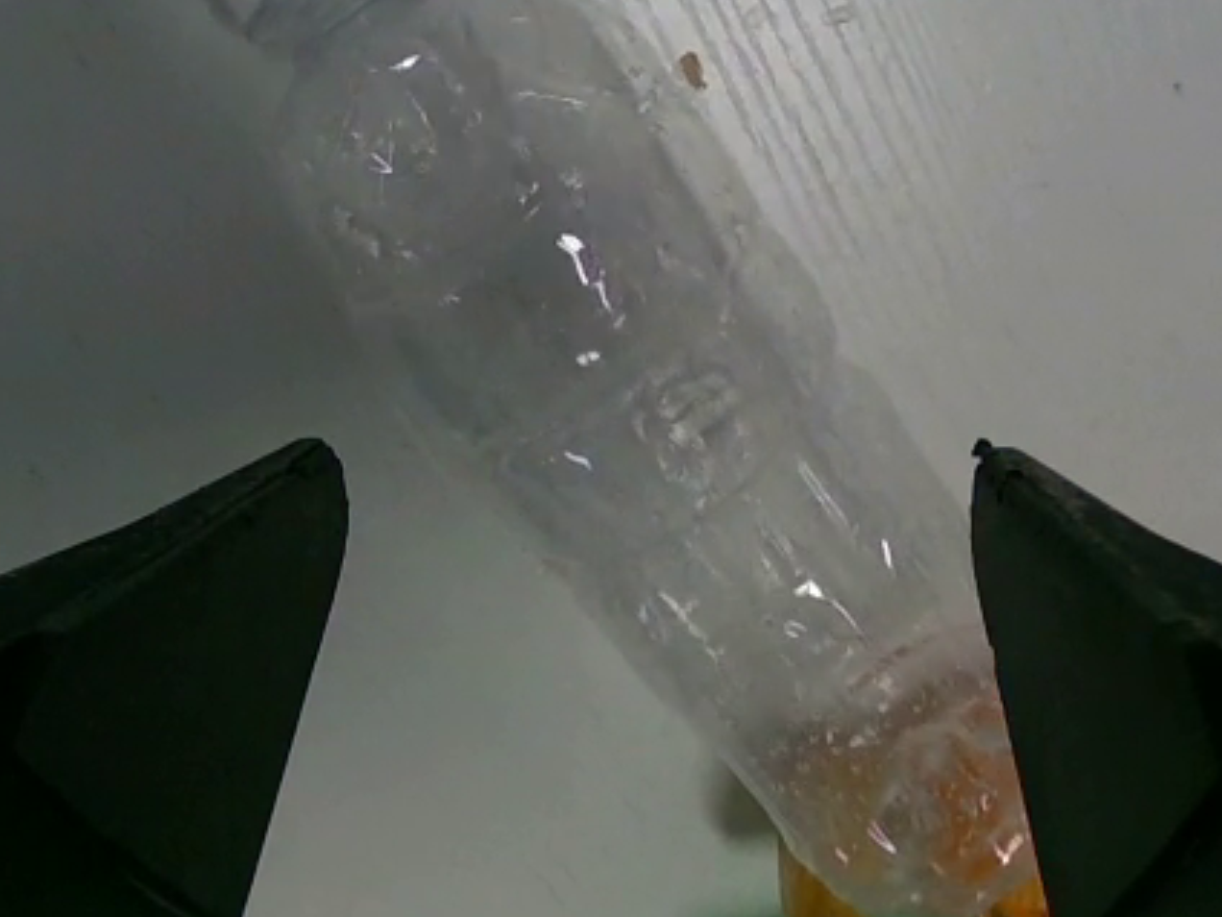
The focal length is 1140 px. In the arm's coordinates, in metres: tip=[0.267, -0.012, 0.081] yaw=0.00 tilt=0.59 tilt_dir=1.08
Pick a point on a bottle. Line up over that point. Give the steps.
Bottle: at (551, 252)
Where the gripper would land: (558, 310)
Offset right in the picture ≈ -0.001 m
Offset up in the picture ≈ 0.010 m
Picture right, in the arm's axes = (cos(yaw), sin(yaw)) = (cos(0.00), sin(0.00)) = (1.000, 0.000)
Picture up, in the arm's axes = (-sin(yaw), cos(yaw)) = (0.000, 1.000)
Move = offset right × picture right + offset up × picture up = -0.001 × (1.000, 0.000) + 0.010 × (0.000, 1.000) = (-0.001, 0.010) m
Goal = tip + move = (0.267, -0.012) + (-0.001, 0.010) = (0.266, -0.002) m
Length of the move = √((-0.001)² + 0.010²) = 0.010 m
Lined up to begin with (within 0.02 m)? 0.010 < 0.02, so yes
